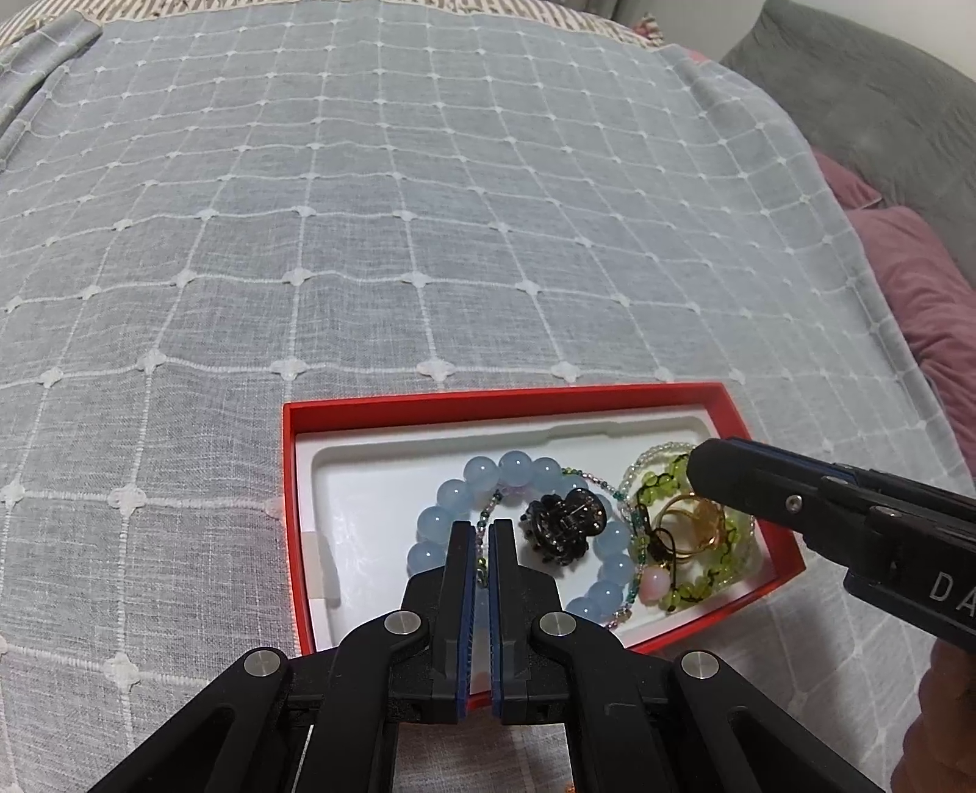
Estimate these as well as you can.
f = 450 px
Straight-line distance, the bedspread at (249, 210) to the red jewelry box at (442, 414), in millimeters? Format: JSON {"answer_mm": 242}
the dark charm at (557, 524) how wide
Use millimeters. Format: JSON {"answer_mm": 25}
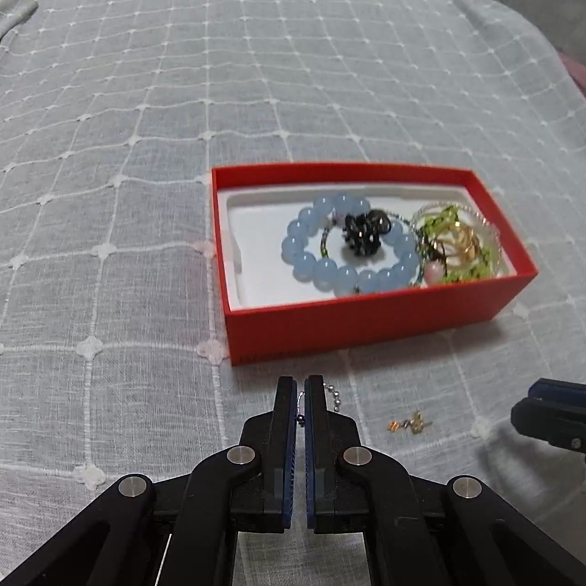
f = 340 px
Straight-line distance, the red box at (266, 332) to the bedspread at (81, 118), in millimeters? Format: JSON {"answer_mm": 355}
